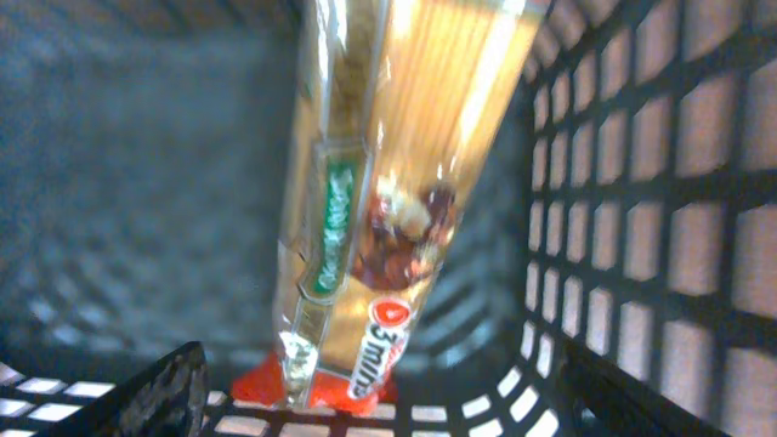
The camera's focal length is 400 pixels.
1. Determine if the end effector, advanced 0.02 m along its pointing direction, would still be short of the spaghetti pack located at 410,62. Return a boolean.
true
